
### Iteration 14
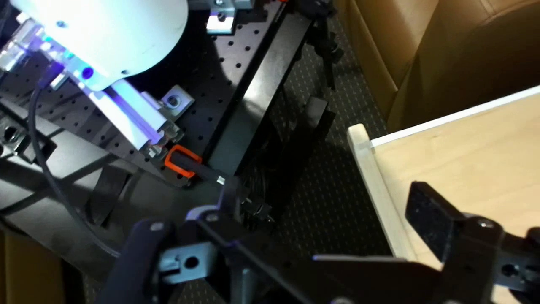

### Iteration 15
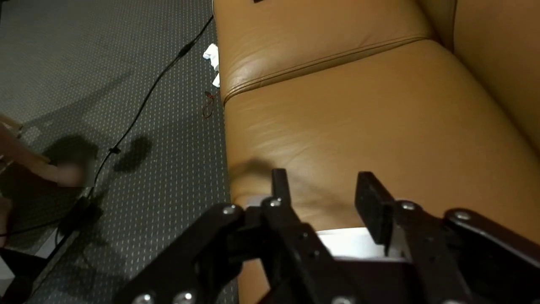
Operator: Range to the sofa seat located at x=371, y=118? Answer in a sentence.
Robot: The estimated depth of the sofa seat located at x=371, y=118 from the camera is 590 millimeters.
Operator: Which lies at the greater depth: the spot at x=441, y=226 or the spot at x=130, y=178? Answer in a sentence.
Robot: In terms of distance to the camera, between the spot at x=441, y=226 and the spot at x=130, y=178 the larger belongs to the spot at x=130, y=178.
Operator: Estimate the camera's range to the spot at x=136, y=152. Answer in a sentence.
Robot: Measured from the camera, the spot at x=136, y=152 is 1455 millimeters away.
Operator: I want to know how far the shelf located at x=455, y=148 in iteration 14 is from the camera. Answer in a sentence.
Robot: The shelf located at x=455, y=148 in iteration 14 appears at a camera distance of 343 millimeters.
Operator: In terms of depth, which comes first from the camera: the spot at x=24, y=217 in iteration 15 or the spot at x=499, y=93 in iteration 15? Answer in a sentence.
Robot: Out of the spot at x=24, y=217 in iteration 15 and the spot at x=499, y=93 in iteration 15, closest to the camera is the spot at x=499, y=93 in iteration 15.
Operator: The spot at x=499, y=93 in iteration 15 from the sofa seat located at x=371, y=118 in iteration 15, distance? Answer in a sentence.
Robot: The real-world distance between the spot at x=499, y=93 in iteration 15 and the sofa seat located at x=371, y=118 in iteration 15 is approximately 213 millimeters.
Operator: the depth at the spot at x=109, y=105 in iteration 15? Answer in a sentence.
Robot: The estimated depth of the spot at x=109, y=105 in iteration 15 from the camera is 1698 millimeters.
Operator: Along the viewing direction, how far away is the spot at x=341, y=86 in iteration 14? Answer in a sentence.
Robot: The spot at x=341, y=86 in iteration 14 appears at a camera distance of 1155 millimeters.
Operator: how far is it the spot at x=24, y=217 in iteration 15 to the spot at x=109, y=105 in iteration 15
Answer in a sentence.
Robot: The distance from the spot at x=24, y=217 in iteration 15 to the spot at x=109, y=105 in iteration 15 is 677 millimeters.
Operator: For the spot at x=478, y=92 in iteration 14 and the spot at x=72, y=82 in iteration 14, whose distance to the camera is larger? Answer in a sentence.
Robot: Seen from the camera, of the spot at x=478, y=92 in iteration 14 and the spot at x=72, y=82 in iteration 14 the further one is the spot at x=478, y=92 in iteration 14.
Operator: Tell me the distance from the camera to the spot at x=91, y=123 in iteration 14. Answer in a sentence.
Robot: Along the camera's viewing axis, the spot at x=91, y=123 in iteration 14 is 392 millimeters out.
